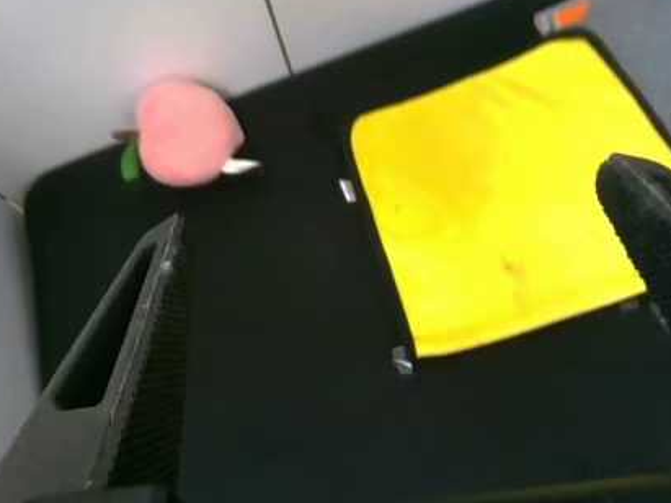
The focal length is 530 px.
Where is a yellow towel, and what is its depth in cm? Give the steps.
Position in the image: (482, 154)
Edges: (382, 240), (664, 143)
Apparent size = √((664 - 382)² + (240 - 143)²) = 298 px
Physical size ≈ 30.6 cm
Depth = focal length · physical size / apparent size = 530 · 30.6 / 298 = 54.4 cm
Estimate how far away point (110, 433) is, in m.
0.07
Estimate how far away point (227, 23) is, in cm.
53.8
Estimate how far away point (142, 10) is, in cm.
49.7
